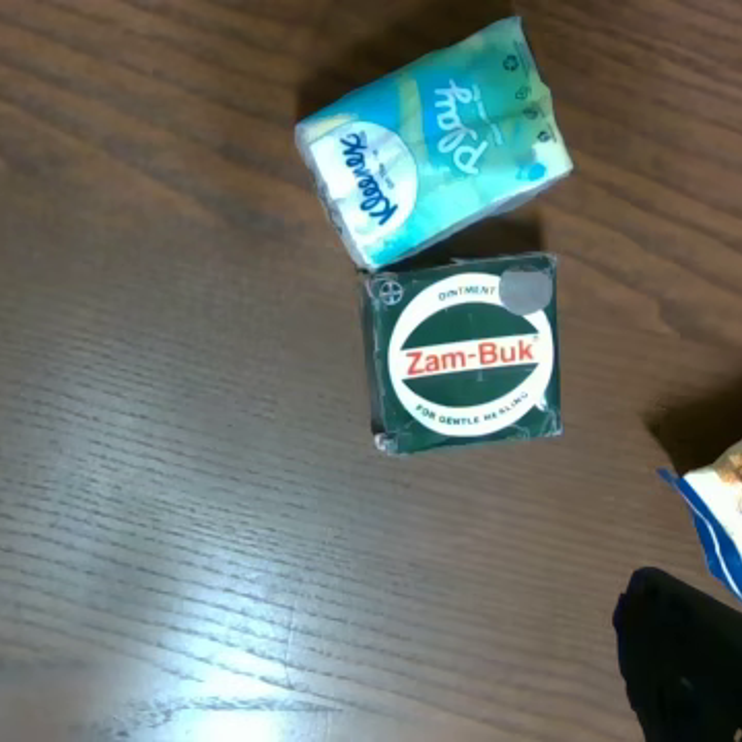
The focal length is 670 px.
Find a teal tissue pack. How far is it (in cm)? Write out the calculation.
Pixel: (433, 147)
Endpoints: (325, 199), (548, 94)
Size in pixels = √((548 - 325)² + (199 - 94)²) = 246 px
Real size ≈ 7.6 cm
Distance from the camera = focal length · real size / size in pixels = 670 · 7.6 / 246 = 20.7 cm
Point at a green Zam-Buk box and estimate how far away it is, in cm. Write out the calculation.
Pixel: (460, 339)
Endpoints: (367, 363), (558, 344)
Size in pixels = √((558 - 367)² + (363 - 344)²) = 192 px
Real size ≈ 6.4 cm
Distance from the camera = focal length · real size / size in pixels = 670 · 6.4 / 192 = 22.3 cm
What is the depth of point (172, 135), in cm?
22.9
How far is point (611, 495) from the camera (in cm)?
26.2
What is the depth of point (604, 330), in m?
0.249
